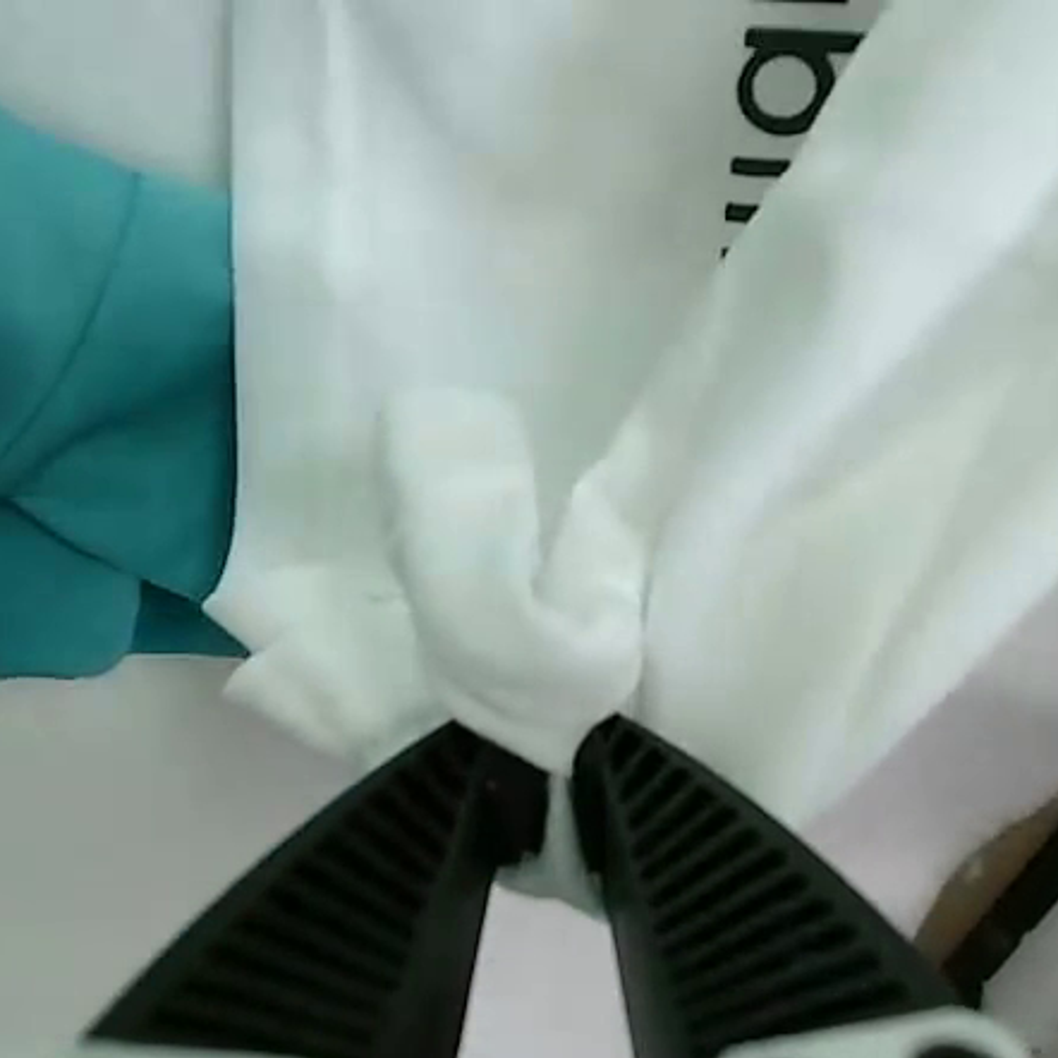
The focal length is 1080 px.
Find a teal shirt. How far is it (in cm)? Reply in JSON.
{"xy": [13, 432], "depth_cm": 14.6}
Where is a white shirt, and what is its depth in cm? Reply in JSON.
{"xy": [518, 625], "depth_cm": 13.1}
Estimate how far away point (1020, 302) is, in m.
0.145
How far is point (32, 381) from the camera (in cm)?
14.2
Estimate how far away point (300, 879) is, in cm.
9.7
